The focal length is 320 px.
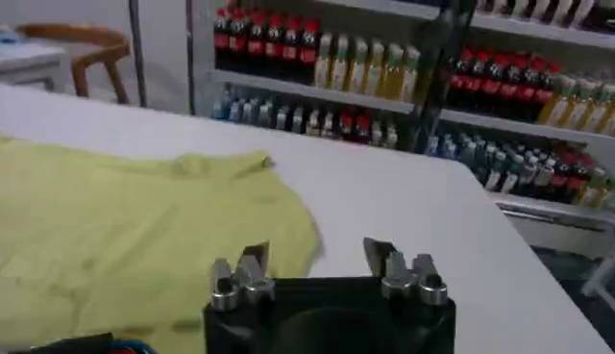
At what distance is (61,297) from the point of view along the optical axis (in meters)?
0.274

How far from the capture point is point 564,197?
57.16 inches

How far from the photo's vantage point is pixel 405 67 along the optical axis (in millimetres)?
1278

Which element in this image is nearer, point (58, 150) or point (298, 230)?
point (298, 230)

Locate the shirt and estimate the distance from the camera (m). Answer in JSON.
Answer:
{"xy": [125, 221], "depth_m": 0.367}

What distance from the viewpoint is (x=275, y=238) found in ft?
1.251

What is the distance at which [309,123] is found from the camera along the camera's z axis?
55.82 inches

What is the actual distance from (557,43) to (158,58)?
2134 mm

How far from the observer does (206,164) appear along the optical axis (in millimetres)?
511

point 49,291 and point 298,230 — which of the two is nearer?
point 49,291

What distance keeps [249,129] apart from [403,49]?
0.922 metres

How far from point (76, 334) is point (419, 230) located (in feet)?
1.277

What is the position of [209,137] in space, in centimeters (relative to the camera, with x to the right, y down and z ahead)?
(-19.4, -8.8, 60.8)

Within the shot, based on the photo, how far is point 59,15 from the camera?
6.208ft

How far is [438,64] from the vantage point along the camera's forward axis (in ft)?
3.812

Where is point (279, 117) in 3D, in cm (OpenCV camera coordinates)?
(-14.3, -29.0, 141.9)

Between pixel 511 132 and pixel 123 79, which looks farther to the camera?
pixel 123 79

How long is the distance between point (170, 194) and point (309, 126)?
3.423 feet
